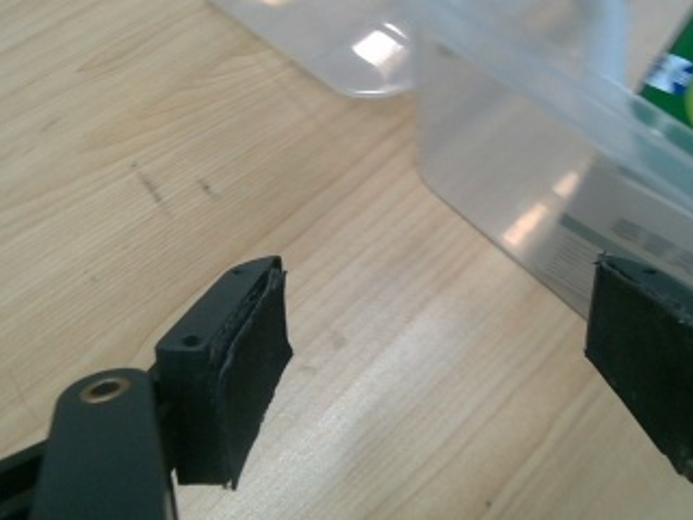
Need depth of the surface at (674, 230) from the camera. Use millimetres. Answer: Approximately 118 millimetres
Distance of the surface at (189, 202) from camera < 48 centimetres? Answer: Yep
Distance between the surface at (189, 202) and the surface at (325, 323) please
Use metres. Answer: Approximately 0.097 metres
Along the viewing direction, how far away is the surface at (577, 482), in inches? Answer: Approximately 6.3 inches
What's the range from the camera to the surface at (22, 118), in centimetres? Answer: Approximately 28.5 centimetres
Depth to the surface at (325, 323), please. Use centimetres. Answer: Approximately 20.2 centimetres
